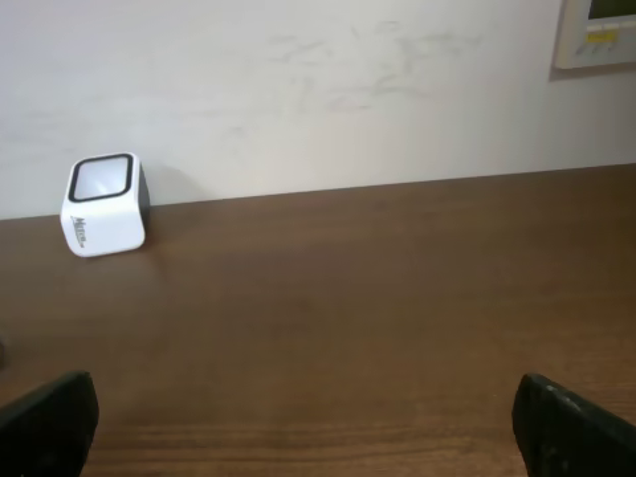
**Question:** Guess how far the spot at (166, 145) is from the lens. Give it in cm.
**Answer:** 59.6

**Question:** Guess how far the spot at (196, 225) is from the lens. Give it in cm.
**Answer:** 56.7

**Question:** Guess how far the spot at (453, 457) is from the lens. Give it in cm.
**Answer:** 26.3

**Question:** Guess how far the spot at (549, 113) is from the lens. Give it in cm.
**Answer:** 59.8

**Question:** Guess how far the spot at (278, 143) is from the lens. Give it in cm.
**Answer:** 60.2

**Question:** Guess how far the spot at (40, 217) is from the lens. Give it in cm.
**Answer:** 63.1

